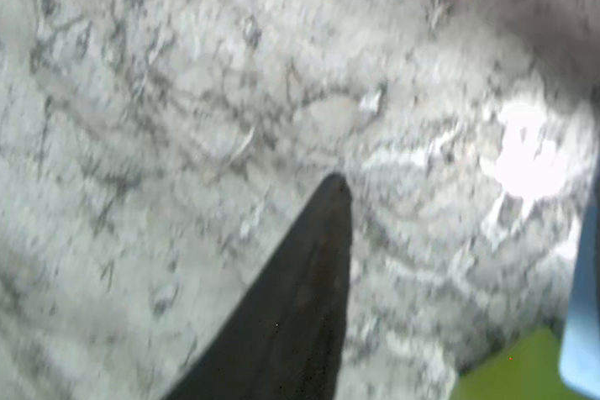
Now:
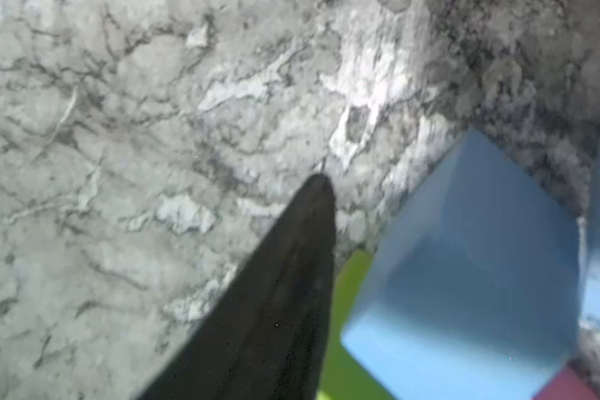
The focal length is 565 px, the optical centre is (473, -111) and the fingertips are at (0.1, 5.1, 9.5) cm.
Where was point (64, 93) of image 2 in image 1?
[242, 129]
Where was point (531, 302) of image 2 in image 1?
out of view
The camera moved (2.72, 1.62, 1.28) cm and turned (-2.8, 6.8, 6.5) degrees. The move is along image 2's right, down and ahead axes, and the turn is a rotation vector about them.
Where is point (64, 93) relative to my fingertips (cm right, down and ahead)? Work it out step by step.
Same point in image 1: (242, 129)
Lens distortion: small
With the camera's turn undone = (242, 129) rotated by (2.8, -6.8, -6.5) degrees = (194, 138)
Shift in x = 194 - 64 = 130 px
Pixels from centre = 194 - 473 = -279 px
Depth = (focal length * move right - pixels from centre * move ahead) / shift = (565 * 2.72 - (-279) * 1.28) / 130 = (1536.8 - (-357.12)) / 130 = 1893.92 / 130 = 14.6 cm
Right of the camera ≈ -10.6 cm
Down from the camera ≈ 4.9 cm
From the fingertips = (right, down, depth) - fingertips = (-10.6, 4.9, 14.6) - (0.1, 5.1, 9.5) = (-10.7, -0.2, 5.1) cm
Between the fingers? no
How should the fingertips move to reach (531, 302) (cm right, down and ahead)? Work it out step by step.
Same point in image 1: out of view, so can't triangulate
Depth ≈ 9.0 cm
Right of the camera ≈ 0.9 cm
Down from the camera ≈ 6.2 cm
From the fingertips = (right, down, depth) - fingertips = (0.9, 6.2, 9.0) - (0.1, 5.1, 9.5) = (0.8, 1.1, -0.5) cm
Between the fingers? yes
